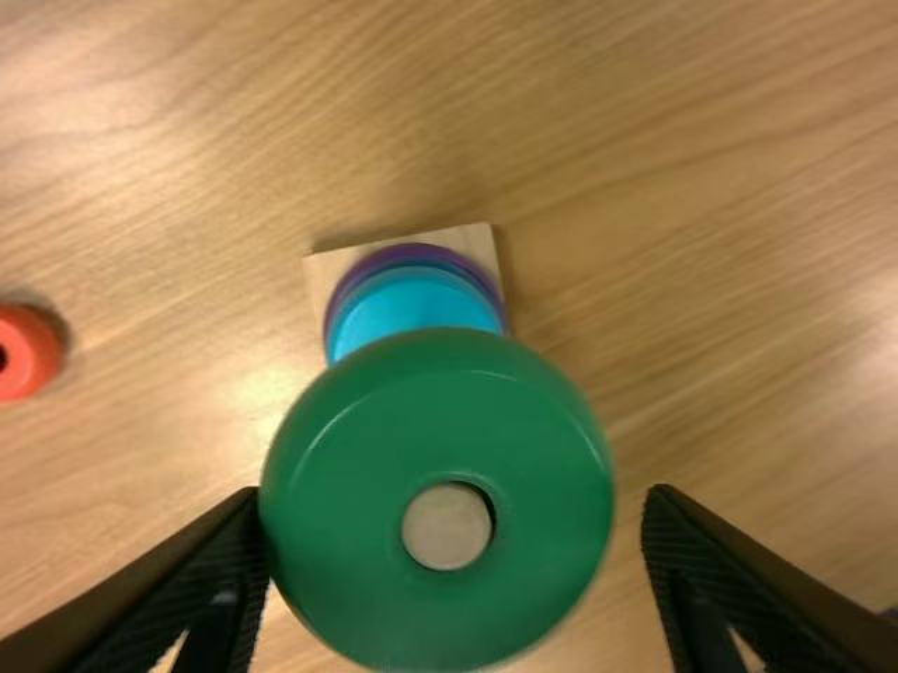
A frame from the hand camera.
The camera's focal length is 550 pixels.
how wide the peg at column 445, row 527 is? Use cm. I'd put it at 1.4 centimetres.
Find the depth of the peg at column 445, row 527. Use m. 0.085 metres or so.
